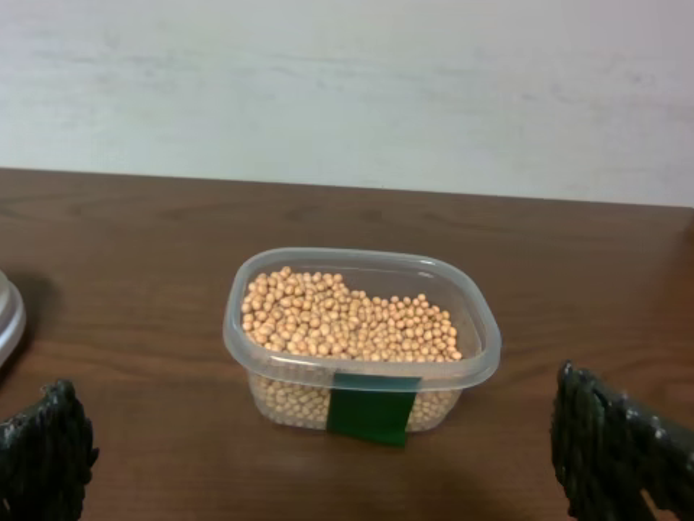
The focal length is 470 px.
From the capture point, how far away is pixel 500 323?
1.357 ft

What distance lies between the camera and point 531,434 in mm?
314

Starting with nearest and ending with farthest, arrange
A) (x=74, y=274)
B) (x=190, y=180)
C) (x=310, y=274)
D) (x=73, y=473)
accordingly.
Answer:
1. (x=73, y=473)
2. (x=310, y=274)
3. (x=74, y=274)
4. (x=190, y=180)

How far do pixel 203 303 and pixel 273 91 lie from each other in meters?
0.29

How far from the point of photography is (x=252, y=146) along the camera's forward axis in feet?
1.93

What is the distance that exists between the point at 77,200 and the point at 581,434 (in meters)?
0.56

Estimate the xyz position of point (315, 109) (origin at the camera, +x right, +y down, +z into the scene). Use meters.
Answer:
(-0.039, -0.185, 0.572)

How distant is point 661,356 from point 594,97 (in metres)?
0.35

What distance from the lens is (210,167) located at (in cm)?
59.6

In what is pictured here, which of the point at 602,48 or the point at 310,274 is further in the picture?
the point at 602,48

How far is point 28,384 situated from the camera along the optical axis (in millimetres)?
293

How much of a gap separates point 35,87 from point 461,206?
0.54m

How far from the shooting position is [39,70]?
51.2 cm

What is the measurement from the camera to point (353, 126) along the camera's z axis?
589 millimetres

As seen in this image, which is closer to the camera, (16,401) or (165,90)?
(16,401)

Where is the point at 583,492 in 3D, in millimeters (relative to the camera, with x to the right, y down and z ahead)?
(44, 43, 91)

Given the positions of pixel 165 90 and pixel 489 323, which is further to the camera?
pixel 165 90

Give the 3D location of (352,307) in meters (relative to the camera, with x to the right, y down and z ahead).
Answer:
(0.003, 0.031, 0.316)

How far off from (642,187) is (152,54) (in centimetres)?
66.2

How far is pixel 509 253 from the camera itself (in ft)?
1.72

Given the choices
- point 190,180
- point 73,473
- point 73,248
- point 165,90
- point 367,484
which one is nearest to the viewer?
point 73,473

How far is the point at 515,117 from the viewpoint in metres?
0.61

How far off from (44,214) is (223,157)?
0.22 metres
